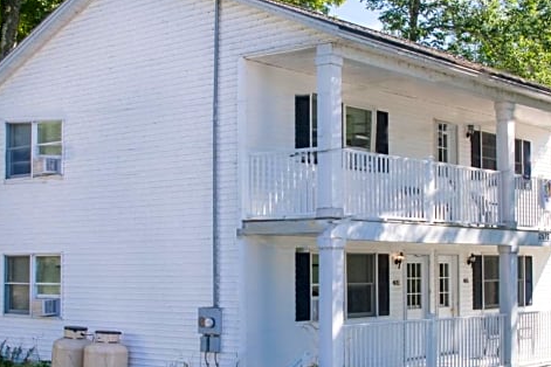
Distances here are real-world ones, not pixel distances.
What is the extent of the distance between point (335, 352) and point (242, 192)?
2.98 metres

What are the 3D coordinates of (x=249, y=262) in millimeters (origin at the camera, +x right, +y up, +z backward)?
(-398, -1247, -14472)

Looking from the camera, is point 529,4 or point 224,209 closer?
point 224,209

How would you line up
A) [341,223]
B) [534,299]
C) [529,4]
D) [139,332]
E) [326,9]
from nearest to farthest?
[341,223] < [139,332] < [534,299] < [529,4] < [326,9]

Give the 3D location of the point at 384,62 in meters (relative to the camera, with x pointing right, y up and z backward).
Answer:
(1.71, 1.89, -14.27)

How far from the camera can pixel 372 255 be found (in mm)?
17188

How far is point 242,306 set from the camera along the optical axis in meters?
14.2

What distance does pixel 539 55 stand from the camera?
1339 inches

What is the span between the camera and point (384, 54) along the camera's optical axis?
46.4ft

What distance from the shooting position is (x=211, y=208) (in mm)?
14759

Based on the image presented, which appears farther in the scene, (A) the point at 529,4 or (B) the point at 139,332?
(A) the point at 529,4

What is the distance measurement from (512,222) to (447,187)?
6.82ft

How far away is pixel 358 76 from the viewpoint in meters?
15.5

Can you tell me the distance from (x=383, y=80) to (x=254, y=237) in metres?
3.65

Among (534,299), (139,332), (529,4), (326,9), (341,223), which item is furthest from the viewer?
(326,9)

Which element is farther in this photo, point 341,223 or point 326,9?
point 326,9

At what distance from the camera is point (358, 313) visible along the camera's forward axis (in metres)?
16.9

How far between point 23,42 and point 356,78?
6.78m

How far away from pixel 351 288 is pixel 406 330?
259 cm

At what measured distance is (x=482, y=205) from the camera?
16.5 m

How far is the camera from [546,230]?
18084 mm

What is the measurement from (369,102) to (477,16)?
18.5 metres

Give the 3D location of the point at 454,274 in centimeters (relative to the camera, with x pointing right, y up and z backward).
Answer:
(389, -197, -1962)
